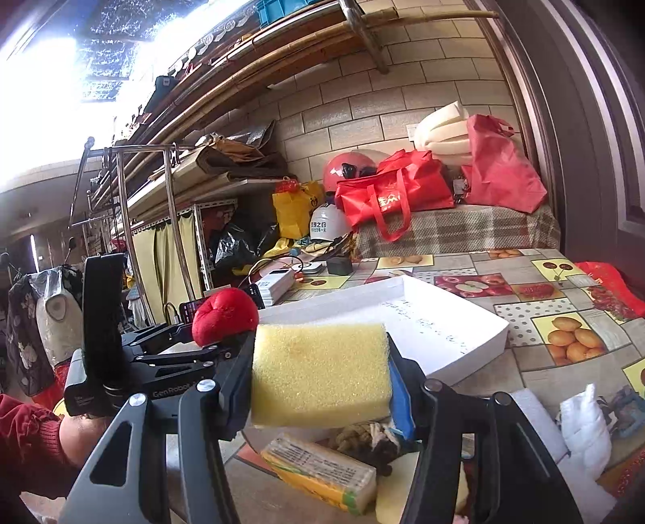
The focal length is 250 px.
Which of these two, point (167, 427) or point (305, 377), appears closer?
point (167, 427)

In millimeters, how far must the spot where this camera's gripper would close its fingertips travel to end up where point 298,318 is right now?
292

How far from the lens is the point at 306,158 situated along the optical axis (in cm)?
122.0

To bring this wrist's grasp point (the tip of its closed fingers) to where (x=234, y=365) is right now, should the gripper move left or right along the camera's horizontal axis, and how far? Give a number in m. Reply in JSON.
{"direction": "left", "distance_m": 0.034}

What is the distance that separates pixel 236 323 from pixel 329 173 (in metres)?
0.922

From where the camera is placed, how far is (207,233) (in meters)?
1.163

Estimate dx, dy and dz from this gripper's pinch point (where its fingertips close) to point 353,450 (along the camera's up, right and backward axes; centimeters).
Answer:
(-9.6, 2.4, -2.1)

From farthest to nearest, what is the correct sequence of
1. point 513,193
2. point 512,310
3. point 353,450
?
point 513,193 > point 512,310 > point 353,450

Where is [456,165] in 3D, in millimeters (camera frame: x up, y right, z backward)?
(403, 513, -768)

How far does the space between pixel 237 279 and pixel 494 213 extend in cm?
121.2

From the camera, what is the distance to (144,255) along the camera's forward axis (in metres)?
1.427

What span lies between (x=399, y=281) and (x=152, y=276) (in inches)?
63.86

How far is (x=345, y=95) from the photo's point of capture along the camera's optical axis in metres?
1.020

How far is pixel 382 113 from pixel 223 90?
765mm

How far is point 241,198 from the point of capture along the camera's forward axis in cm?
131.7

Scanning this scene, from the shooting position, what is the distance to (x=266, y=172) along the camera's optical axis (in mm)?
1077

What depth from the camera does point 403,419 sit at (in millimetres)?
70

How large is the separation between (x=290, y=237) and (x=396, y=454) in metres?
1.042

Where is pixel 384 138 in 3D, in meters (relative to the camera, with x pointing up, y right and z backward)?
(0.634, 0.307, -1.020)

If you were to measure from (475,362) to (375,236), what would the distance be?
67.8cm

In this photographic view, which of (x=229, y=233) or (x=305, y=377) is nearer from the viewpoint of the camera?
(x=305, y=377)

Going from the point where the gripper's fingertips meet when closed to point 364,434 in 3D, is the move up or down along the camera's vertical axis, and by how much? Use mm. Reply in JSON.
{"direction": "down", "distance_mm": 90}

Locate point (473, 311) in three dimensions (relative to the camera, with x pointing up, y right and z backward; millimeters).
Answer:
(-52, 207, -287)

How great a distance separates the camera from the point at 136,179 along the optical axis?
1.587 m

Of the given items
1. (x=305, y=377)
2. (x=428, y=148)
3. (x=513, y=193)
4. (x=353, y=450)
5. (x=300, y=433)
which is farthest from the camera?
(x=428, y=148)

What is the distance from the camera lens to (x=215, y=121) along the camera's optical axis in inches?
55.21

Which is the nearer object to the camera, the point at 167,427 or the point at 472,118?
the point at 167,427
